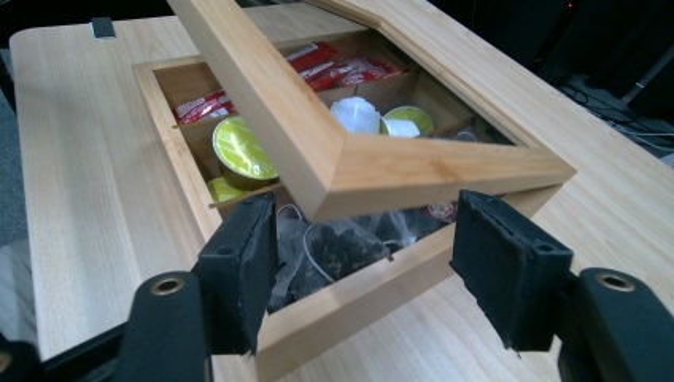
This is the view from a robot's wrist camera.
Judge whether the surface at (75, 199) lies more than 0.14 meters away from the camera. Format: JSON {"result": true}
